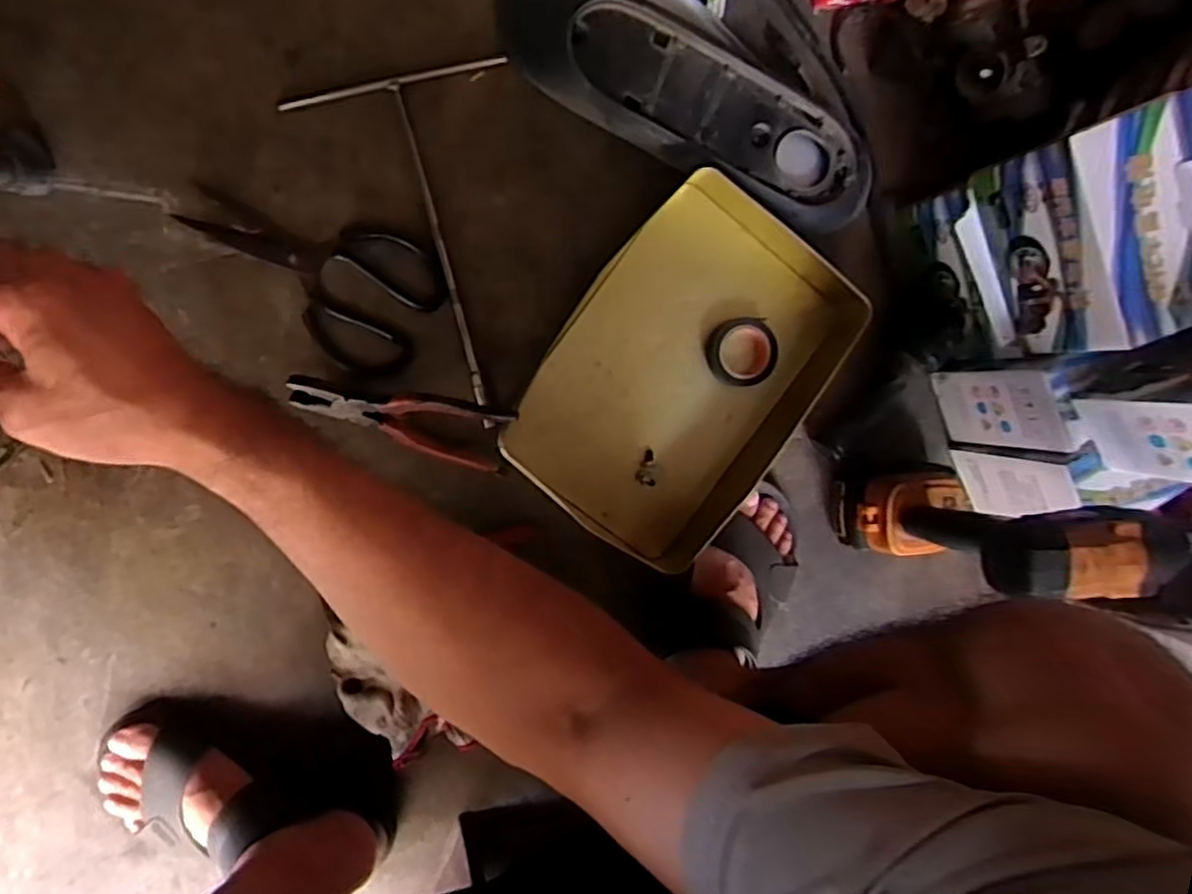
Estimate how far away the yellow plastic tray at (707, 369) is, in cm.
64.5
